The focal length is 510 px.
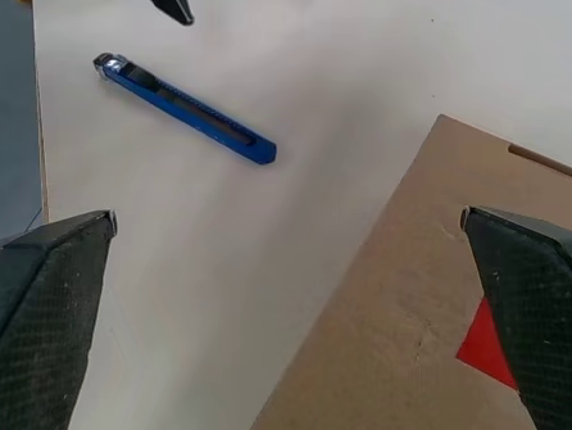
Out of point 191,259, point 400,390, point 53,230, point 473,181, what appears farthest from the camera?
point 191,259

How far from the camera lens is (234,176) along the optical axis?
24.7 centimetres

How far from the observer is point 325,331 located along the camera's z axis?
0.497 feet

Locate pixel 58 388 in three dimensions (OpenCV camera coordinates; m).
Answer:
(-0.034, 0.026, 0.075)

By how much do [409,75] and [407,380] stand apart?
0.634ft

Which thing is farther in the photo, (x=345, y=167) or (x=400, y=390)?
(x=345, y=167)

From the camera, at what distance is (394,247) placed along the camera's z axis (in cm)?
16.7

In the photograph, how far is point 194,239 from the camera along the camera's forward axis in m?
0.23

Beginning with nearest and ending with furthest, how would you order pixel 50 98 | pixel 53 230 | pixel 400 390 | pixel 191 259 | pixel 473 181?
pixel 53 230
pixel 400 390
pixel 473 181
pixel 191 259
pixel 50 98

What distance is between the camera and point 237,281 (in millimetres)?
215

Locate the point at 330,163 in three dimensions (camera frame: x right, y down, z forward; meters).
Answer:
(0.022, -0.026, 0.251)

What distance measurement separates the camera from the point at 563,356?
0.07m

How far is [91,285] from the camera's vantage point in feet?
0.30

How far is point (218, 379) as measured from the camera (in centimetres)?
19.3

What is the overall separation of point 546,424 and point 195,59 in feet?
0.87

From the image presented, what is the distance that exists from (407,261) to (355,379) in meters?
0.04

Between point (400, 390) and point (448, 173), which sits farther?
point (448, 173)

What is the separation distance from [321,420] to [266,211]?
11.5 centimetres

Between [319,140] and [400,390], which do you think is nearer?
[400,390]

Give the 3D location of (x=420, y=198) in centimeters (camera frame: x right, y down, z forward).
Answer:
(4.7, -0.6, 17.8)

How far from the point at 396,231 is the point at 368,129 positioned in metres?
0.10

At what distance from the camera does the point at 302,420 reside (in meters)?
0.14

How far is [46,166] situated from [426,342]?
0.650ft
